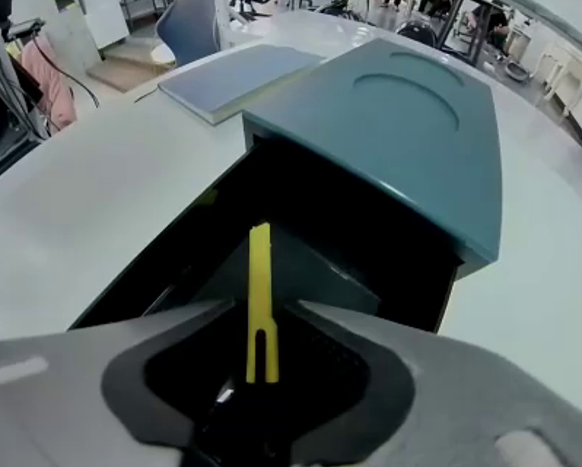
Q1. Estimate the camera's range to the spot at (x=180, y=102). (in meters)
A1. Somewhere near 0.244 meters.

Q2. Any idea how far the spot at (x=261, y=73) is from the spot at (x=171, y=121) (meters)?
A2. roughly 0.149 meters

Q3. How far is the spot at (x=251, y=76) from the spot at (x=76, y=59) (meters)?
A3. ~3.981 meters

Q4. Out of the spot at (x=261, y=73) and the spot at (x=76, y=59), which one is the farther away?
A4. Farther: the spot at (x=76, y=59)

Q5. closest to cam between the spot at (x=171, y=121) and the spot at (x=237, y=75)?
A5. The spot at (x=171, y=121) is in front.

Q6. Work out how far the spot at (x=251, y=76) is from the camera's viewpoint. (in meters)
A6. About 0.262 meters from the camera.

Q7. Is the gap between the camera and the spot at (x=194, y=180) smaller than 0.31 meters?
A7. yes

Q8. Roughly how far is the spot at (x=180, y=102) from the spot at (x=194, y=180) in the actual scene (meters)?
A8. approx 0.150 meters

